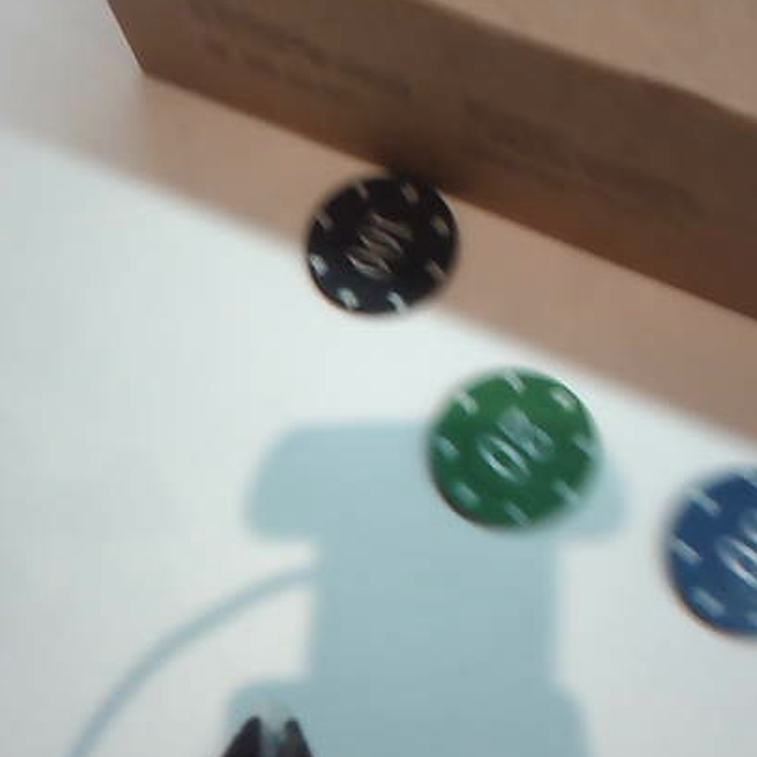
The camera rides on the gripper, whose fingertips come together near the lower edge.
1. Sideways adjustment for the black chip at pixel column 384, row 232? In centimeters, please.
1.4 cm right to line up with the black chip at pixel column 384, row 232.
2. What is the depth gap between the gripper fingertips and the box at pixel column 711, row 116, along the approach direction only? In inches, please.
3.4 in along the approach axis.
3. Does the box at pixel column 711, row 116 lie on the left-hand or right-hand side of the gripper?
Hmm, right.
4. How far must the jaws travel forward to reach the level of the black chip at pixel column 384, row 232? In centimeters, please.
About 13.9 cm along the axis.
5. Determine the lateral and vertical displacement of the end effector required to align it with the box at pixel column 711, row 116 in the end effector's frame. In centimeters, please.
In the gripper frame, pointing the fingers straight at the box at pixel column 711, row 116 calls for a shift of 6.8 cm right and 4.6 cm up.
